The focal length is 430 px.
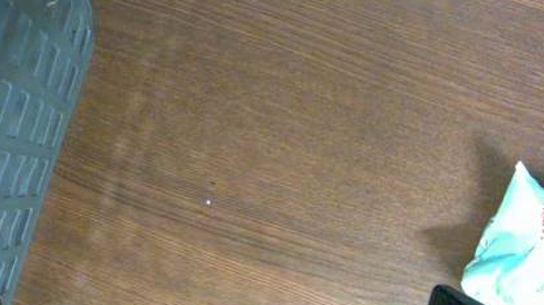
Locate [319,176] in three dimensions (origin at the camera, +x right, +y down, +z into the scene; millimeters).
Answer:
(37, 20, 359)

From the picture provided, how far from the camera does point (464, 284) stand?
1.087ft

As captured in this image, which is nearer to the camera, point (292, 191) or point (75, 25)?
point (75, 25)

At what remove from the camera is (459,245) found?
0.359 m

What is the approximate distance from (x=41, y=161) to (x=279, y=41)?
0.219 metres

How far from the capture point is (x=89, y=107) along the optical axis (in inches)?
13.87

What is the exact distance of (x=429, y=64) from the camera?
378mm

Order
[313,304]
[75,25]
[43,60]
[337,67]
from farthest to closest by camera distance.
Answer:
[337,67], [313,304], [75,25], [43,60]

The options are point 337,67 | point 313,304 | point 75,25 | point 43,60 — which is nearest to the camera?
point 43,60

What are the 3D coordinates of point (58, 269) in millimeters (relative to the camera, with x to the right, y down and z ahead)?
(-178, 98, 333)

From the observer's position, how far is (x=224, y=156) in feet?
1.166

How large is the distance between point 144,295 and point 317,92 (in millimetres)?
222

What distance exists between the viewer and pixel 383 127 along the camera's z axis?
0.368 meters

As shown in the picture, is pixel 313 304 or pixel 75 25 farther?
pixel 313 304

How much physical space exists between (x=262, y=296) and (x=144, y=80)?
0.678ft

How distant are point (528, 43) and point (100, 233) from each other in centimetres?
39.3

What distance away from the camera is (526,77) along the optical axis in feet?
1.251

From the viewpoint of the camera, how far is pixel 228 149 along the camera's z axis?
356mm

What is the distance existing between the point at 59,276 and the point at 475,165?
0.355 m

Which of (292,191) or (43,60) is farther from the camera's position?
(292,191)

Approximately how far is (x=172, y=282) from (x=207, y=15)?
0.755 ft

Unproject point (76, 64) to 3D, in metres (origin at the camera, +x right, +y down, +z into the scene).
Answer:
(-0.158, -0.071, 0.328)

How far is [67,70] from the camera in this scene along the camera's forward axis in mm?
310
